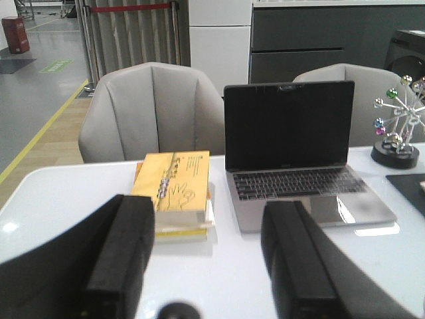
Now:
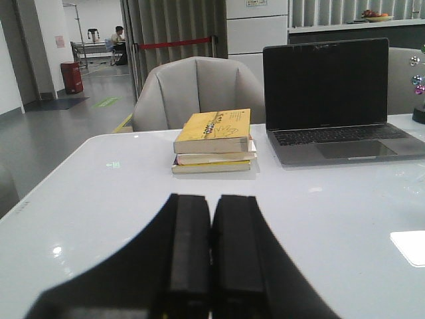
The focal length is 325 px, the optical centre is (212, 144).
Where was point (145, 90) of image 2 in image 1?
[94, 105]
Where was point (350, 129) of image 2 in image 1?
[310, 175]
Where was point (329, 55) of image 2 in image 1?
[293, 97]
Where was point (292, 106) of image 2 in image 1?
[253, 147]
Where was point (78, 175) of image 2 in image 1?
[12, 243]
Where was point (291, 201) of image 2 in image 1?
[248, 297]
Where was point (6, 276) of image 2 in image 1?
out of view
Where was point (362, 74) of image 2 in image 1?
[326, 116]
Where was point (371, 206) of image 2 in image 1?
hidden
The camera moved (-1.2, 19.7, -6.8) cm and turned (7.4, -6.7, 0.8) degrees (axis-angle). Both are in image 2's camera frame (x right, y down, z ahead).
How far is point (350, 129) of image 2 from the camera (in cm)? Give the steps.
In image 1: (310, 175)
Lens distortion: small
Without the rotation = (310, 175) rotated by (-7.4, 6.7, -0.8) degrees = (357, 219)
Parallax in y = 219 - 129 = 90 px
Pixels from centre = 219 - 144 = 75 px
Depth = (focal length * move down - pixels from centre * move ahead) / parallax = (325 * 19.7 - 75 * (-6.8)) / 90 = (6402.5 - (-510)) / 90 = 6912.5 / 90 = 76.8 cm
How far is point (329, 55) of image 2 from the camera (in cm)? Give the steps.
In image 1: (293, 97)
Lens distortion: small
Without the rotation = (293, 97) rotated by (-7.4, 6.7, -0.8) degrees = (333, 137)
Parallax in y = 137 - 55 = 82 px
Pixels from centre = 137 - 144 = -7 px
Depth = (focal length * move down - pixels from centre * move ahead) / parallax = (325 * 19.7 - (-7) * (-6.8)) / 82 = (6402.5 - 47.6) / 82 = 6354.9 / 82 = 77.5 cm
